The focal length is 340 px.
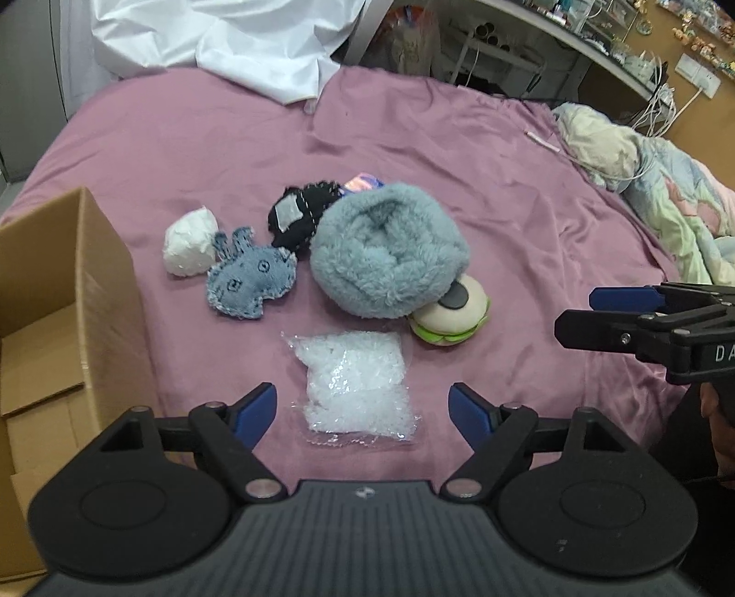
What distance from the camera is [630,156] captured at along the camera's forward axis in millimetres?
424

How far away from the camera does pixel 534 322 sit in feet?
0.821

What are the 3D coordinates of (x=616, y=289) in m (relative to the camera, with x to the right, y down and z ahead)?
(0.178, -0.012, 0.192)

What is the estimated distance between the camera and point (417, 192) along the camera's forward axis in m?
0.198

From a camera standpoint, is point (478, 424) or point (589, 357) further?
point (589, 357)

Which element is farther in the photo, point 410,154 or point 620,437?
point 410,154

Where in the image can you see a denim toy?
(251,280)

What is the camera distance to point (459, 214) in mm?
307

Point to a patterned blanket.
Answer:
(665, 193)

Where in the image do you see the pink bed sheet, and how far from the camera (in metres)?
(460,160), 0.364 metres

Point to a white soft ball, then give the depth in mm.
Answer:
(191, 241), 213 mm

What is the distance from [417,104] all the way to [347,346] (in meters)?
0.401

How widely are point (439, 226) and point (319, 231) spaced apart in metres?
0.071

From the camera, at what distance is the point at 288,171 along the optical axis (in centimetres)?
30.5

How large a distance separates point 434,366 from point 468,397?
10.1cm

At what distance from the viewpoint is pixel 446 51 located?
2.609 ft

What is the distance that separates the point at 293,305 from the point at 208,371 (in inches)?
2.89

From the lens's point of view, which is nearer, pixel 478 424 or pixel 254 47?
pixel 478 424

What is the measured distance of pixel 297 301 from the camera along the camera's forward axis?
23.3 centimetres

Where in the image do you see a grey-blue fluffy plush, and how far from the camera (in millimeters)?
(390, 252), 190 millimeters

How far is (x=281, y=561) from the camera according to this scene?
4.1 centimetres

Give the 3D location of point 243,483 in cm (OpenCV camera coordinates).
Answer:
(-2.4, 3.6, 6.0)

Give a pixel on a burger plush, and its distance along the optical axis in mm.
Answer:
[452,316], 216 mm
